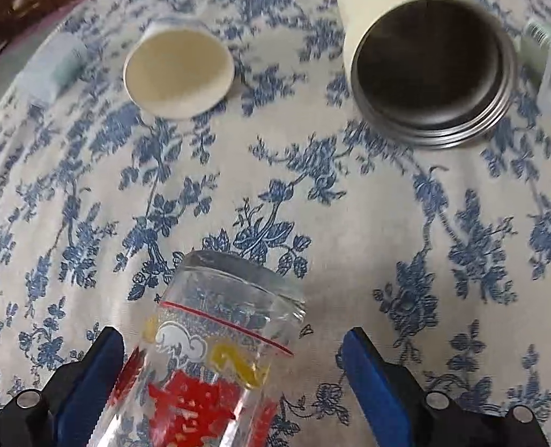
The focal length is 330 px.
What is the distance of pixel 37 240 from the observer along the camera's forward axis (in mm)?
203

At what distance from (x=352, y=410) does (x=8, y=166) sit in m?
0.38

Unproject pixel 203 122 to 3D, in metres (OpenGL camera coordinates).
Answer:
(-0.048, 0.070, -0.216)

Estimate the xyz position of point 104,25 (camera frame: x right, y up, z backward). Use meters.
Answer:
(-0.240, 0.302, -0.376)

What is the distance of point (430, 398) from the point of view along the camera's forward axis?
2.86 inches

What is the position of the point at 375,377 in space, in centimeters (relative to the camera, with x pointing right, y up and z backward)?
(3.0, -4.4, -8.6)

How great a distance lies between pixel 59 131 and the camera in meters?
0.26

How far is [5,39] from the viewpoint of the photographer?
1101 mm

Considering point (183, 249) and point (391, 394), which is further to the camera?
point (183, 249)

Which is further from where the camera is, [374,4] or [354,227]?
[354,227]

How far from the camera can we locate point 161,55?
0.18 metres

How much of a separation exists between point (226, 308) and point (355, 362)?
1.85 inches

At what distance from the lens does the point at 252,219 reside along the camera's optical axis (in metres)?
0.17

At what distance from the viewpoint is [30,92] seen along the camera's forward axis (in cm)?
28.9

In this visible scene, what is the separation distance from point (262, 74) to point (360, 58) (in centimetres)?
10.1

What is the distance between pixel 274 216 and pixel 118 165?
0.414 ft

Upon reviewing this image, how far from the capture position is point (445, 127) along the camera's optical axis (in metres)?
0.17

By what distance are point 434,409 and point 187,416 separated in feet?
0.23

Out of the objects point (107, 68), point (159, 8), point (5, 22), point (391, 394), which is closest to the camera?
point (391, 394)

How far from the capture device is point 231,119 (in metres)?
0.21

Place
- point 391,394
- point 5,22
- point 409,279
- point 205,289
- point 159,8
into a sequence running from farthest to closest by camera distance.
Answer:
point 5,22, point 159,8, point 409,279, point 205,289, point 391,394

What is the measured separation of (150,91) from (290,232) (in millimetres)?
134

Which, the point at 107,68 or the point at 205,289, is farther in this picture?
the point at 107,68
